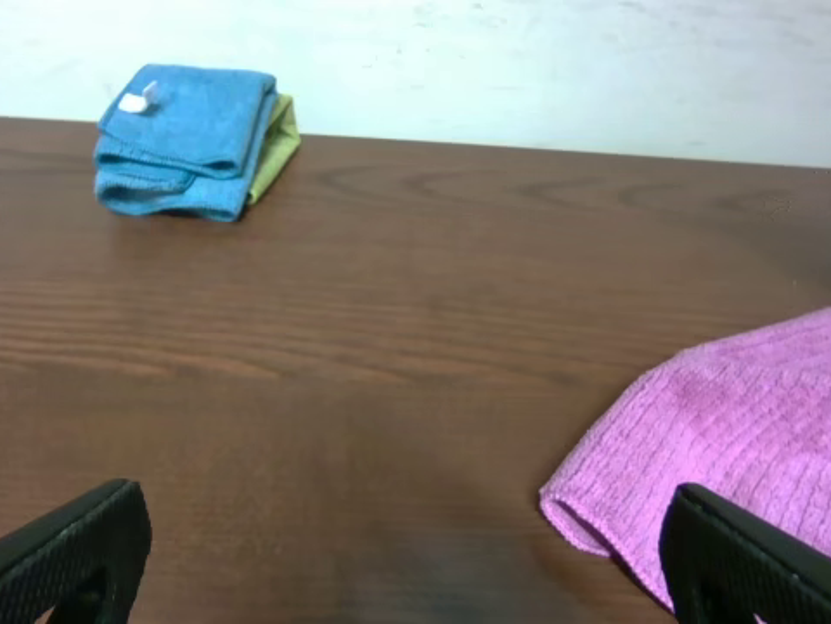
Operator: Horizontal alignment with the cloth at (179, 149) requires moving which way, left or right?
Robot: Going by the photo, left.
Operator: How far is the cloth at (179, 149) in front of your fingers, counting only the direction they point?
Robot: Still 37.4 centimeters.
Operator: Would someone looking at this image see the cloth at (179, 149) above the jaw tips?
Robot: Yes.
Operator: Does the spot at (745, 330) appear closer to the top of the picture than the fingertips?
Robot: Yes.
